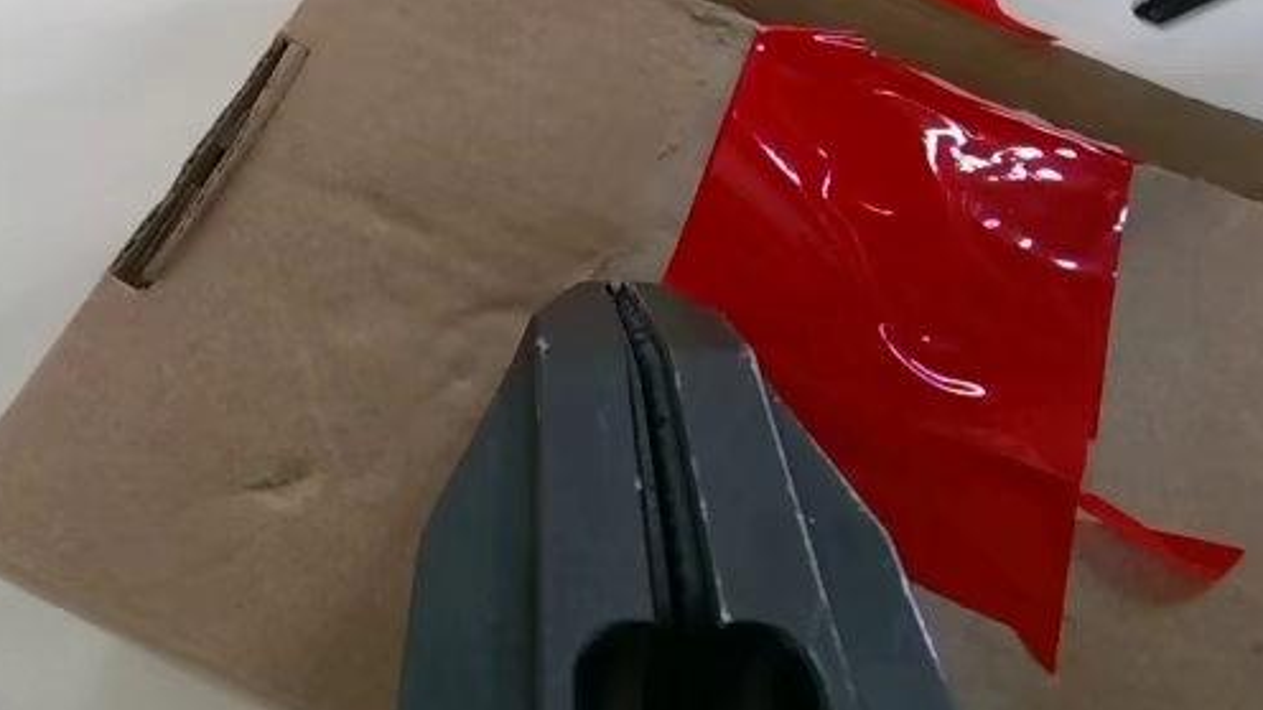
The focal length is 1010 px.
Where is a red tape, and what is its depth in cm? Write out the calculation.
Location: (905, 240)
Endpoints: (753, 44), (1180, 560)
Apparent span = sqrt((1180 - 753)**2 + (560 - 44)**2) = 670 px
Physical span ~ 7.0 cm
Distance = focal length * physical span / apparent span = 1010 * 7.0 / 670 = 10.6 cm
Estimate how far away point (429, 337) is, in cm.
10.1
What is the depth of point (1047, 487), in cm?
9.7
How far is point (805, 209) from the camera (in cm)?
11.0
